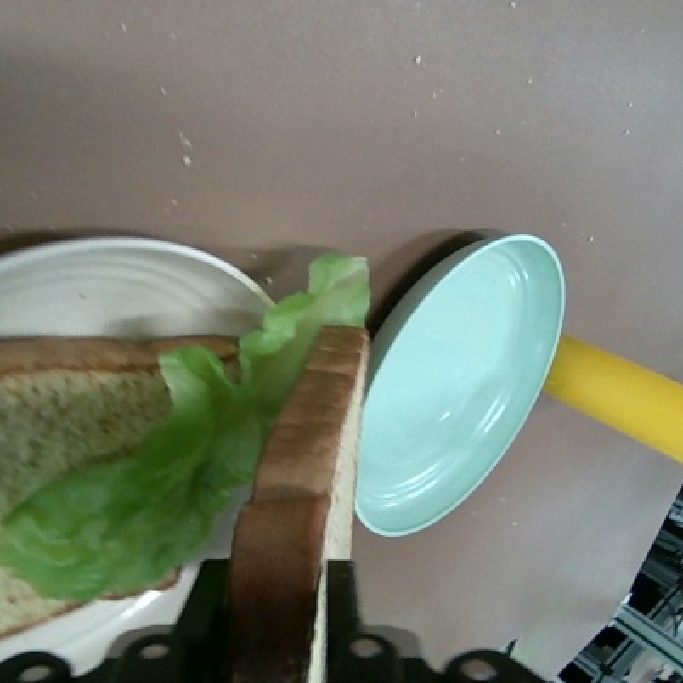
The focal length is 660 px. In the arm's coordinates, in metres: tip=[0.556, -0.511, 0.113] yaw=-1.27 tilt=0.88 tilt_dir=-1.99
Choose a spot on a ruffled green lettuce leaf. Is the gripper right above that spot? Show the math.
Ruffled green lettuce leaf: pixel (152, 476)
Where the gripper would land: (94, 410)
Error right in the image ~ 0.008 m
Error up in the image ~ -0.025 m
Image right, in the arm's axes = (cos(yaw), sin(yaw)) = (cos(-1.27), sin(-1.27)) = (0.296, -0.955)
Image up, in the arm's axes = (-sin(yaw), cos(yaw)) = (0.955, 0.296)
Move = error right * image right + error up * image up = 0.008 * (0.296, -0.955) + (-0.025) * (0.955, 0.296) = (-0.022, -0.015) m
Goal = tip + move = (0.556, -0.511) + (-0.022, -0.015) = (0.534, -0.526) m
Length of the move = sqrt((-0.022)**2 + (-0.015)**2) = 0.027 m
Lined up (within 0.02 m)? 0.027 >= 0.02, so no
